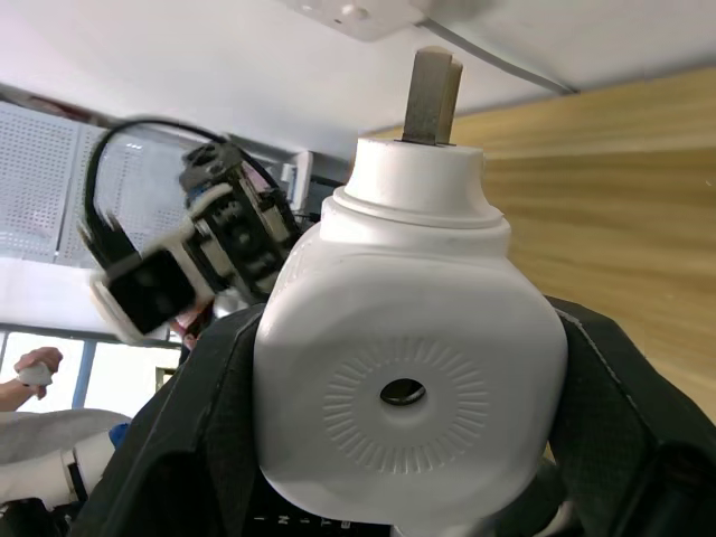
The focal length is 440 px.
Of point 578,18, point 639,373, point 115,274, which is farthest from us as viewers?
point 578,18

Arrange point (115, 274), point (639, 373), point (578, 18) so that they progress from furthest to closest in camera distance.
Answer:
point (578, 18) → point (115, 274) → point (639, 373)

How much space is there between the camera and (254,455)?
8.2 cm

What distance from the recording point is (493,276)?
0.074 m

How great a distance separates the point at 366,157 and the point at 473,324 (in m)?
0.035

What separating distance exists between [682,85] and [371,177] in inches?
12.37

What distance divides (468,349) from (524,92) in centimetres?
42.1

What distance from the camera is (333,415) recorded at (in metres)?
0.079

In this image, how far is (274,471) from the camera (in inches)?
3.21

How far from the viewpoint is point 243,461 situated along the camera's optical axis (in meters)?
0.075

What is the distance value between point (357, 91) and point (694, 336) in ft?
1.518

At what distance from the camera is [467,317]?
7.3cm

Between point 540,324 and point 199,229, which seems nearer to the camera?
point 540,324

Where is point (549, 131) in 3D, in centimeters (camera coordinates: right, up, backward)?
(16.6, 11.7, -37.7)

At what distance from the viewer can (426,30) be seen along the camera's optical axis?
364mm

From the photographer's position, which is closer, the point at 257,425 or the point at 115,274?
the point at 257,425

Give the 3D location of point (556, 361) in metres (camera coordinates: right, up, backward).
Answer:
(0.035, -0.017, -0.077)

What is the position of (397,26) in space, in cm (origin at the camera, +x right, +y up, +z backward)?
(3.3, 20.3, -36.8)

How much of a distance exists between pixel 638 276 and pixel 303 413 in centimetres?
28.6

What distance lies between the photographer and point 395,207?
7.6 cm

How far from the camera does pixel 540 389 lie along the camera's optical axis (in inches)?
3.04

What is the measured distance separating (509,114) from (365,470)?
420mm

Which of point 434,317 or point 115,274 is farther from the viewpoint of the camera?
point 115,274
